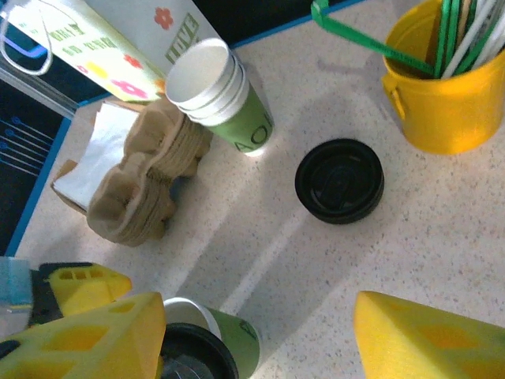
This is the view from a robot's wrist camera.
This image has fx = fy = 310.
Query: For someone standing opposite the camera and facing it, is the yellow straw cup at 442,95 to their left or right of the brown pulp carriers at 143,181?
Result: Left.
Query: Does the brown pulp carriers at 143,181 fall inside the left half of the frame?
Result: Yes.
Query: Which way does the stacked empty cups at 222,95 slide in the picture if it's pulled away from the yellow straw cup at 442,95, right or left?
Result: Left.
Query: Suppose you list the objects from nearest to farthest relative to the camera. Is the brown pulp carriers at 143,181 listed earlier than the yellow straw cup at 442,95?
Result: No.
